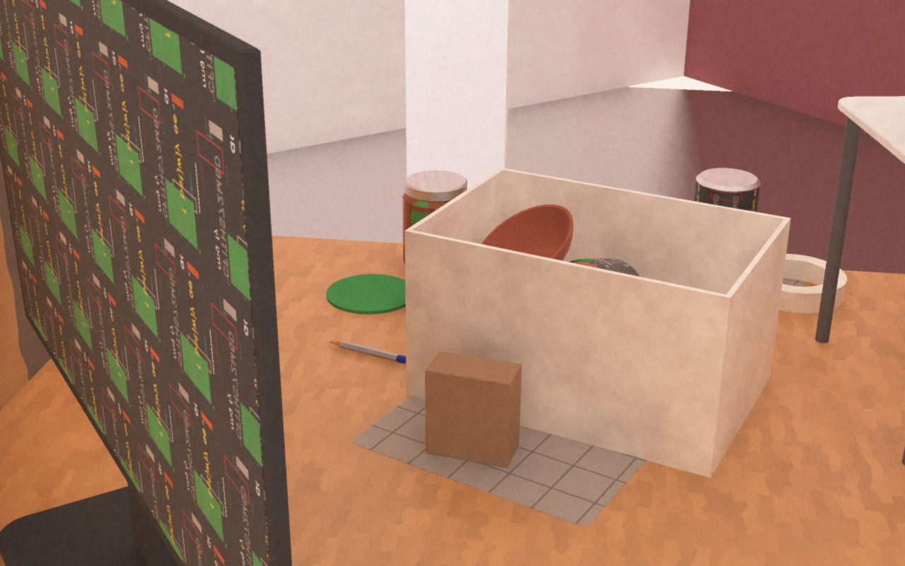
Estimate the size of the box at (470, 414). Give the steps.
Real size ~ 9.1 cm
Edge pixels: (464, 459), (479, 357)
Size in pixels = sqrt((479 - 464)**2 + (459 - 357)**2) = 103 px
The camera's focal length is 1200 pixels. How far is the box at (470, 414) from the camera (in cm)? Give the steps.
Distance = focal length * real size / size in pixels = 1200 * 9.1 / 103 = 106.0 cm
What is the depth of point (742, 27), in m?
5.503
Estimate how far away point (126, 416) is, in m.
0.807
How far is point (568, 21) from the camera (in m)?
5.374
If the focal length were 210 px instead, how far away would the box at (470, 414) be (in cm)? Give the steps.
Distance = focal length * real size / size in pixels = 210 * 9.1 / 103 = 18.6 cm
